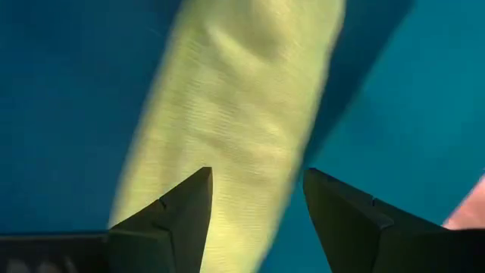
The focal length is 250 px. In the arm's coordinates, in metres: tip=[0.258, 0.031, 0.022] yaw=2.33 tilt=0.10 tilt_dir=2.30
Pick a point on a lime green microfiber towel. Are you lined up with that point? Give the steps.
Lime green microfiber towel: at (236, 120)
Spot straight below the gripper: (257, 154)
Offset right in the image ≈ -0.011 m
Offset up in the image ≈ 0.019 m
Image right, in the arm's axes = (cos(yaw), sin(yaw)) = (cos(2.33), sin(2.33)) = (-0.688, 0.725)
Image up, in the arm's axes = (-sin(yaw), cos(yaw)) = (-0.725, -0.688)
Move = offset right × image right + offset up × image up = -0.011 × (-0.688, 0.725) + 0.019 × (-0.725, -0.688) = (-0.006, -0.021) m
New position = tip + move = (0.258, 0.031) + (-0.006, -0.021) = (0.252, 0.010) m
Length of the move = √((-0.006)² + (-0.021)²) = 0.022 m
Lined up (within 0.02 m)? 0.022 ≥ 0.02, so no
